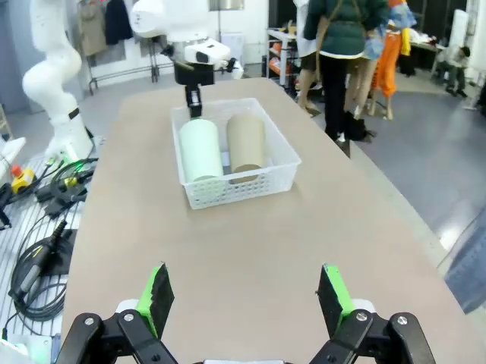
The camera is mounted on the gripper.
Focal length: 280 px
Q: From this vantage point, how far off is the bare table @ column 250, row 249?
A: Maybe 427 millimeters.
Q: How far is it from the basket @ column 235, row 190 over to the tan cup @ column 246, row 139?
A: Roughly 103 millimeters.
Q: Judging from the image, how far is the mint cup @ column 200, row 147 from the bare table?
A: Just about 209 millimeters.
